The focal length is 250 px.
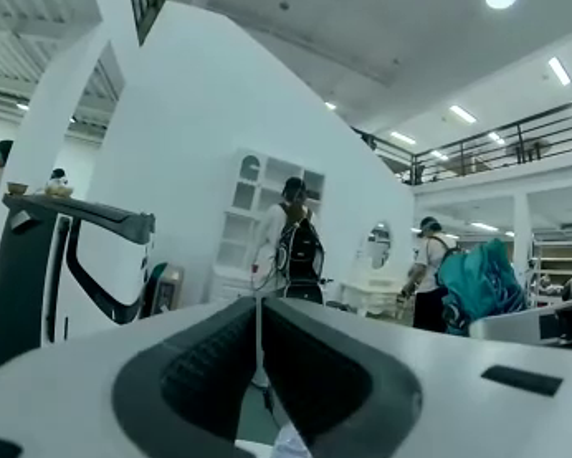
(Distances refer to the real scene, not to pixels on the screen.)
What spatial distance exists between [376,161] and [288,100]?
1402mm

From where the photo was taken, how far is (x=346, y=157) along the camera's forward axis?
290.8cm

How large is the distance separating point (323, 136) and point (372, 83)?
4.98 metres

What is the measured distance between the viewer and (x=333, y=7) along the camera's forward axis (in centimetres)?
404.8

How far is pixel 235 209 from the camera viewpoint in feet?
7.26

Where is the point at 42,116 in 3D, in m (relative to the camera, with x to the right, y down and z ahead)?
(-1.497, -0.622, 1.003)

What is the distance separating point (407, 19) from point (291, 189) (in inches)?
206.49

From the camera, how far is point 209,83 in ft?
7.39

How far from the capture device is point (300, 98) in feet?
8.77

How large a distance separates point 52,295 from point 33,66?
11.393 ft

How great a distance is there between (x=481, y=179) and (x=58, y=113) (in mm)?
6161

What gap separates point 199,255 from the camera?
2.28 m

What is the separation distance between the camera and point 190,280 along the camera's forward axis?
2.26 metres

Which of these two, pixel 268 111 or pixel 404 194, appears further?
pixel 404 194

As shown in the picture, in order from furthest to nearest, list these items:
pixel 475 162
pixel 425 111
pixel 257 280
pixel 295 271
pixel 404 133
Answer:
1. pixel 404 133
2. pixel 425 111
3. pixel 475 162
4. pixel 257 280
5. pixel 295 271

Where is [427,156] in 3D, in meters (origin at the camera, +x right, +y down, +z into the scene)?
(3.729, -1.755, 5.960)

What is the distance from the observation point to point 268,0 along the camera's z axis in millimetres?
4031

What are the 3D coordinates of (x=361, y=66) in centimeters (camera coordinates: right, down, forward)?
(215.7, -426.2, 574.4)

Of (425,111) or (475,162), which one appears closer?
(475,162)

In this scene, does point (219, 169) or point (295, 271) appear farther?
point (219, 169)

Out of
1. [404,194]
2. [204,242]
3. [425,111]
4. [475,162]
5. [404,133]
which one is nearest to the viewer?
[204,242]

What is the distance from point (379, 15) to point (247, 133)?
462.1 cm

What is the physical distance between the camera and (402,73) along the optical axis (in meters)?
5.67
